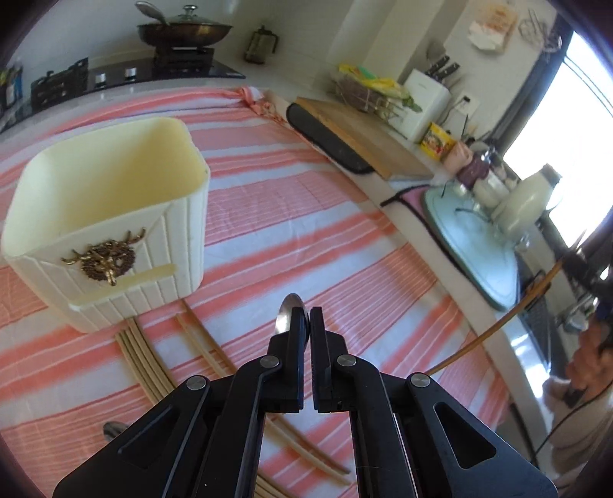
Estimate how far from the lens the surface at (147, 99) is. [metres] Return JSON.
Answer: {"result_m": 0.330}
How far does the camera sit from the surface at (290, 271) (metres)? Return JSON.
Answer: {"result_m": 0.272}
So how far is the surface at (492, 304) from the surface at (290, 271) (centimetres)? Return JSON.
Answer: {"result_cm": 32.1}
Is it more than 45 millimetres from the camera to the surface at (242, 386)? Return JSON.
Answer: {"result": true}
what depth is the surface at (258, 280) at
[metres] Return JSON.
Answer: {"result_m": 0.250}
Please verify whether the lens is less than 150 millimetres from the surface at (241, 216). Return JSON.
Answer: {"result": false}
